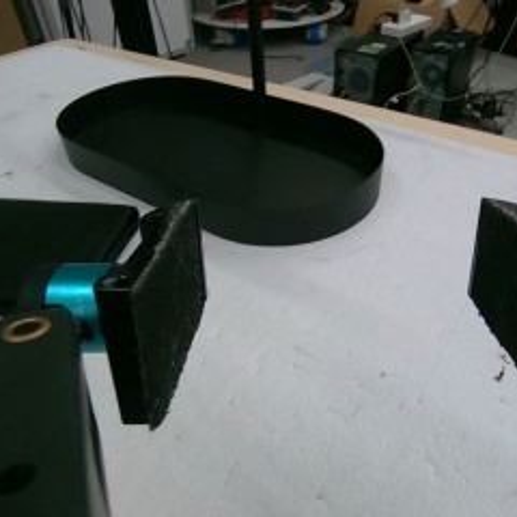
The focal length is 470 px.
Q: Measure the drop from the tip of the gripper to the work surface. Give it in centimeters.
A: 11.3 centimeters
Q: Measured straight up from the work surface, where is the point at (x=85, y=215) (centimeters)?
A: 1.8 centimeters
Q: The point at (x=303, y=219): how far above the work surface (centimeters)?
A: 2.1 centimeters
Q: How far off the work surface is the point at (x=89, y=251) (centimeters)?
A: 1.7 centimeters
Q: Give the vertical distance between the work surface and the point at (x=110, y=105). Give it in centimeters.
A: 1.5 centimeters
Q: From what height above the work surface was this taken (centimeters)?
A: 19.1 centimeters
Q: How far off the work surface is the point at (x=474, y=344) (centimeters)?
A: 0.0 centimeters
